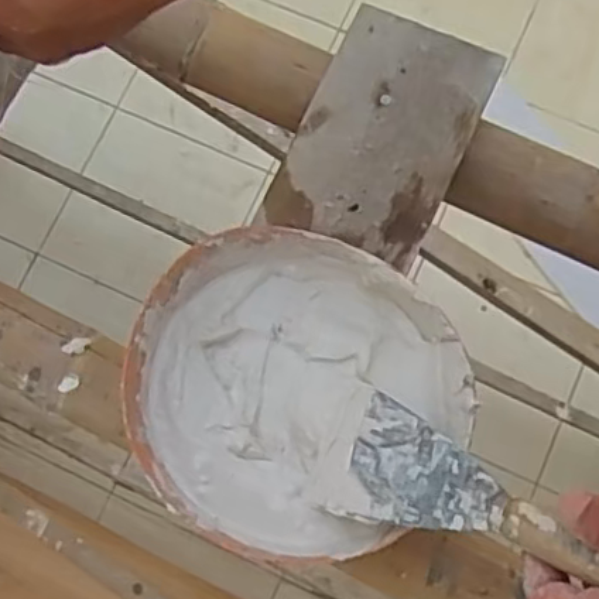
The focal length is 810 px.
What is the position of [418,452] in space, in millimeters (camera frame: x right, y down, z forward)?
(59, 77, 412)

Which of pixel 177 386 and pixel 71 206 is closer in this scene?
pixel 177 386

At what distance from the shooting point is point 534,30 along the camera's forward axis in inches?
74.40

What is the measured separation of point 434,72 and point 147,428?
0.287m

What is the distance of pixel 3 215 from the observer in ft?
5.533

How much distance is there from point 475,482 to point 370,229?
177 millimetres

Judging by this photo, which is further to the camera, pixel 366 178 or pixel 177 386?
pixel 366 178

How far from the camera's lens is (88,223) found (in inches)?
66.69

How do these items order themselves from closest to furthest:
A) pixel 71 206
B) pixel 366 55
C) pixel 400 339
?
pixel 400 339 → pixel 366 55 → pixel 71 206

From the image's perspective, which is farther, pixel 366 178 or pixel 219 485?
pixel 366 178

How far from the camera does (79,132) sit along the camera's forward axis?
1587 millimetres

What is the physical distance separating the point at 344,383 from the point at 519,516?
13.9 cm

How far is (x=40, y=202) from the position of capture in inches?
65.75

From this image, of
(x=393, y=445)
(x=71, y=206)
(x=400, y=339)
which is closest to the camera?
(x=393, y=445)

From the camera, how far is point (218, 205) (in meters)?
1.758

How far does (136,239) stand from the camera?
171.1 centimetres

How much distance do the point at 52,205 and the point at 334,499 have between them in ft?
4.545

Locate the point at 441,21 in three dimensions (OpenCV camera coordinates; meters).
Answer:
(0.323, -0.639, 1.907)

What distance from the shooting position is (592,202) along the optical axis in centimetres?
52.5

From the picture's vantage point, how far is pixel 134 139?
5.345 feet

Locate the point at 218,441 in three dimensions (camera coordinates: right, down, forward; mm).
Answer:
(-46, 81, 453)

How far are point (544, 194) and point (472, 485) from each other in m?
0.222

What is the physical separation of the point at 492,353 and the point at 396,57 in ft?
3.401
